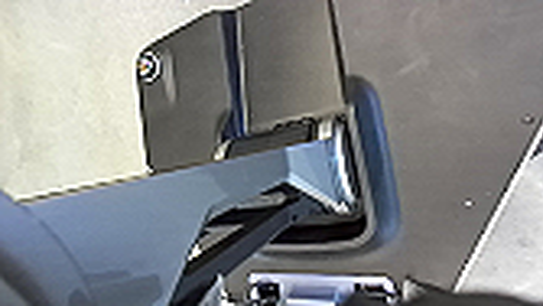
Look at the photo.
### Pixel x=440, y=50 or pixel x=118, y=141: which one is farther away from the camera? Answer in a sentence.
In terms of distance to the camera, between pixel x=440, y=50 and pixel x=118, y=141 the larger belongs to pixel x=118, y=141.

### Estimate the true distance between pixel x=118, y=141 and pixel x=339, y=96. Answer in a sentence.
Measured in 3D, the distance from pixel x=118, y=141 to pixel x=339, y=96 is 88.5 centimetres.

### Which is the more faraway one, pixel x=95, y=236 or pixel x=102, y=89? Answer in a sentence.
Between pixel x=95, y=236 and pixel x=102, y=89, the greater distance from the camera belongs to pixel x=102, y=89.

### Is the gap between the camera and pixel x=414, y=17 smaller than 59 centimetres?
yes

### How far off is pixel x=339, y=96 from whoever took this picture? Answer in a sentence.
Pixel x=339, y=96 lies at roughly 42.5 centimetres from the camera.

